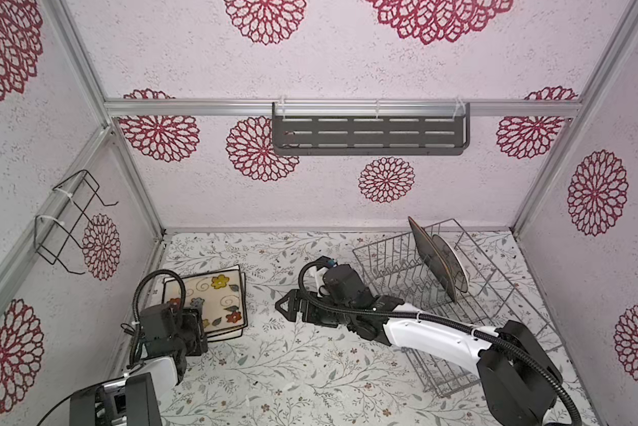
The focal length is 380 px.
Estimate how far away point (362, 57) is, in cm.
87.0
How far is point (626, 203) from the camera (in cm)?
85.1
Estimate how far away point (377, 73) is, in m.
0.896
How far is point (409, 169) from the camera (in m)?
1.118
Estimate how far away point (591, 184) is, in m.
0.951
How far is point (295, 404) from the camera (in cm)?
88.3
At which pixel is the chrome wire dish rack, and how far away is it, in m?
(440, 268), 1.047 m
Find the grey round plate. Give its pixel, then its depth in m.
(453, 261), 0.917 m
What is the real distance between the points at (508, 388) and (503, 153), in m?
0.811
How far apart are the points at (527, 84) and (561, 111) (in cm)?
12.0
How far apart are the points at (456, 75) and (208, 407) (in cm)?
97.4
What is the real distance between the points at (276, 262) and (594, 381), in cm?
90.7
